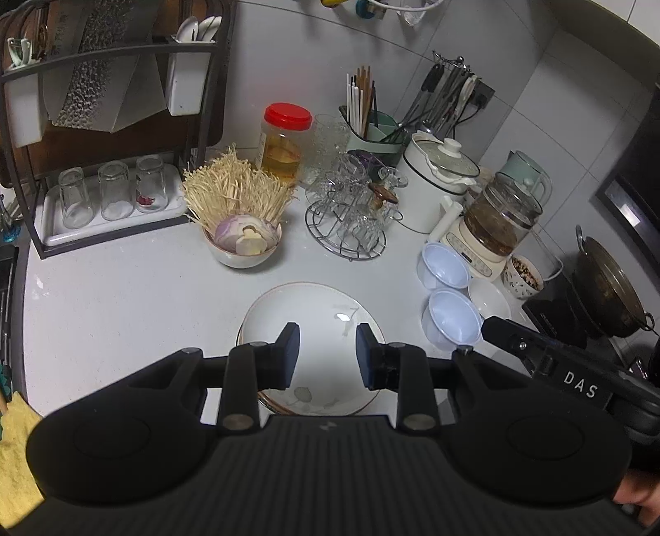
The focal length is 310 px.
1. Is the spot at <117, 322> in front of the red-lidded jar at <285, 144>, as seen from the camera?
yes
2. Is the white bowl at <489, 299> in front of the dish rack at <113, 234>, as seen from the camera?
no
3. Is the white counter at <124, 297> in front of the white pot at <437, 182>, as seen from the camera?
yes
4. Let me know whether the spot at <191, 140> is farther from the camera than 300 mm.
yes
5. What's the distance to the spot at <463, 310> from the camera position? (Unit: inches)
21.1 in.
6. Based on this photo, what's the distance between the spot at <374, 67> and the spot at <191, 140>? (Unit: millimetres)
Estimated: 442 mm.
